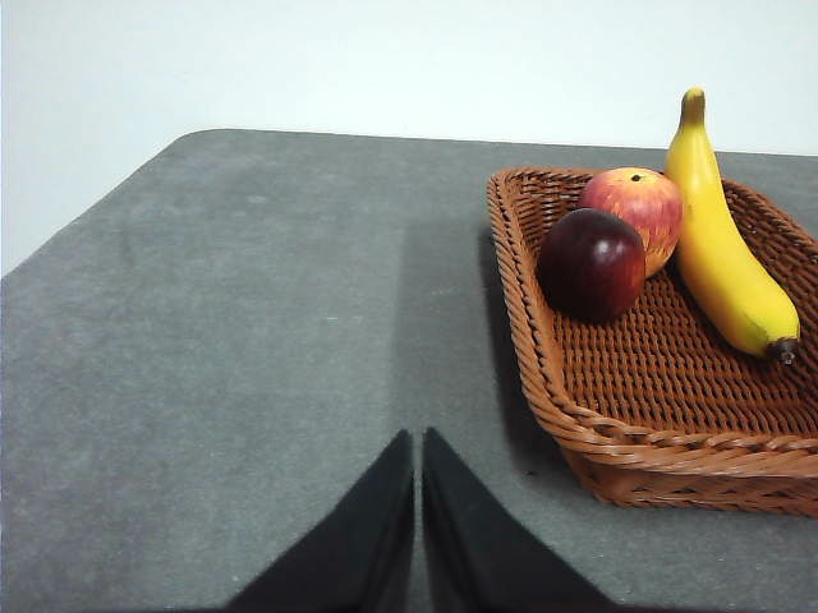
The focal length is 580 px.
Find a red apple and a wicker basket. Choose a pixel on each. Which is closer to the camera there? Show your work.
Red apple: at (635, 206), depth ≈ 36.3 cm
Wicker basket: at (537, 370), depth ≈ 23.3 cm
Compare the depths: 23.3 < 36.3
Closer to the camera: wicker basket
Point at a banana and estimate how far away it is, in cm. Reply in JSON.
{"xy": [724, 244], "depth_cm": 36.3}
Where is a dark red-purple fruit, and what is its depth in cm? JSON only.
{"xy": [591, 262], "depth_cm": 32.8}
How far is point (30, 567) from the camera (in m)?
0.22
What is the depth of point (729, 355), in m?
0.33
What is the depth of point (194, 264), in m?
0.41
